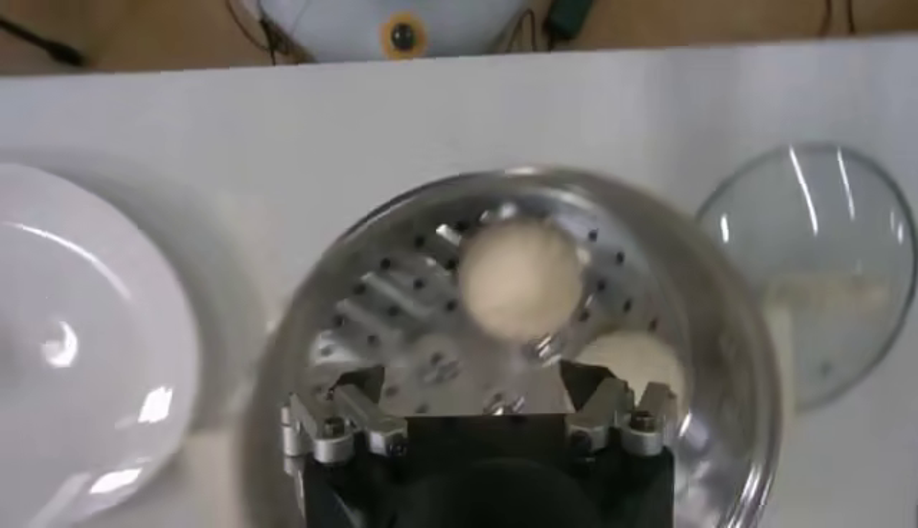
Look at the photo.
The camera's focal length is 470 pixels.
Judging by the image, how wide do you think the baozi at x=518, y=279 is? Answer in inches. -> 2.9in
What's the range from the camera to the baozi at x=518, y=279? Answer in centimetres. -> 25.9cm
